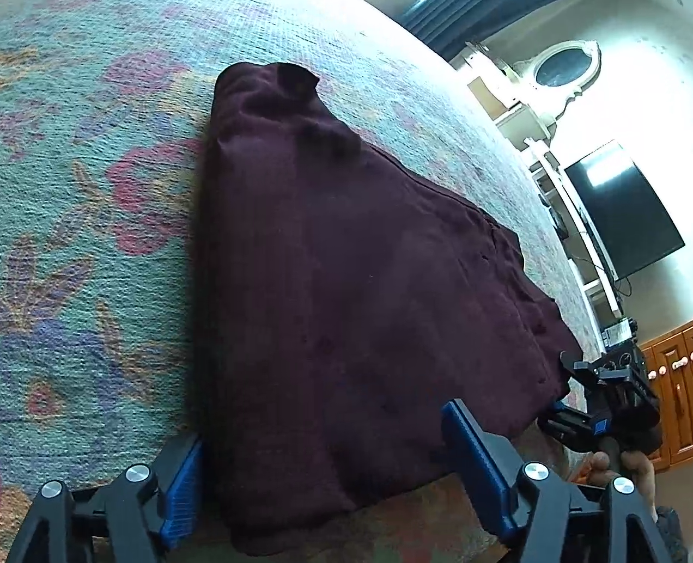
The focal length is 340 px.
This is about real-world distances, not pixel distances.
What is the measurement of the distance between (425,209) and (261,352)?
0.572ft

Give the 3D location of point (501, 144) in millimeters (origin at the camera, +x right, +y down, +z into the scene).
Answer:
(476, -435, 894)

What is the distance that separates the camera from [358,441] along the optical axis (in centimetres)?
11.7

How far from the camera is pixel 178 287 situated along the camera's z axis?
11.8 cm

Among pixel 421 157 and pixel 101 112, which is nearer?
pixel 101 112

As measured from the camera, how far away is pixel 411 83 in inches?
20.92

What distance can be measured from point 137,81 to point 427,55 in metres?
1.17

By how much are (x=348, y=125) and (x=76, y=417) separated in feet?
0.92

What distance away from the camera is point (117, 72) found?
0.14 metres

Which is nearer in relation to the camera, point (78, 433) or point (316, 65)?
point (78, 433)

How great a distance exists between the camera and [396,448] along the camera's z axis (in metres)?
0.12

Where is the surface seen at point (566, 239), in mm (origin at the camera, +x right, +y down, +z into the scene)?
(1272, -278, 1631)

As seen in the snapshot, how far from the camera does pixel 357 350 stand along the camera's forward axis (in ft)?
0.46

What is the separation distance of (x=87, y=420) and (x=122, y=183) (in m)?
0.10

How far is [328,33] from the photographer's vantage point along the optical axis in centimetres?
41.3

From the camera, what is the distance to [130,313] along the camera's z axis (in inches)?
3.99

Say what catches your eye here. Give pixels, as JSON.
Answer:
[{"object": "dark TV", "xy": [622, 214]}, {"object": "wooden cabinet", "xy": [687, 388]}, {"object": "floral bedspread", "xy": [34, 279]}]

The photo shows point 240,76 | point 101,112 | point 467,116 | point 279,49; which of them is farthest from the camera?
point 467,116
